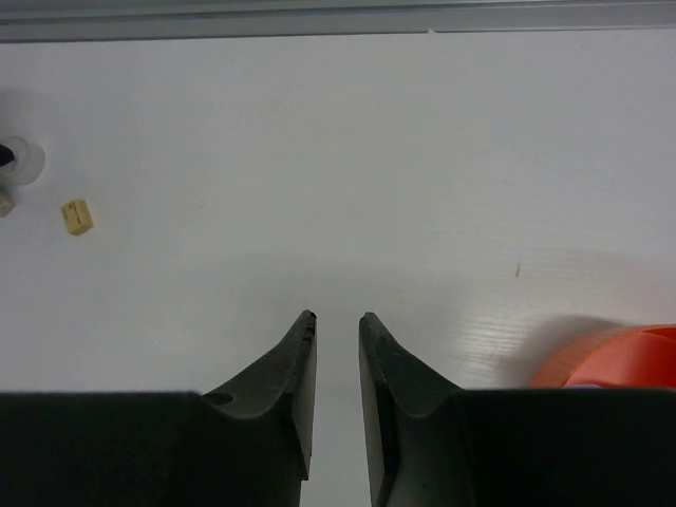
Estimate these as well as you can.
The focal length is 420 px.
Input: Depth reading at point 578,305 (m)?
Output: 0.319
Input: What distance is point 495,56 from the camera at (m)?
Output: 0.364
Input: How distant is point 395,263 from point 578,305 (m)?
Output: 0.145
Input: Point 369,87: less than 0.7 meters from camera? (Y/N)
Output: Y.
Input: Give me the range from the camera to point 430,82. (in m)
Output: 0.374
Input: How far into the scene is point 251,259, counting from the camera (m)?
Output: 0.385
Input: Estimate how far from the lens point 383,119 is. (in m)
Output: 0.378
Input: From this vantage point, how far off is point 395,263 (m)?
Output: 0.355
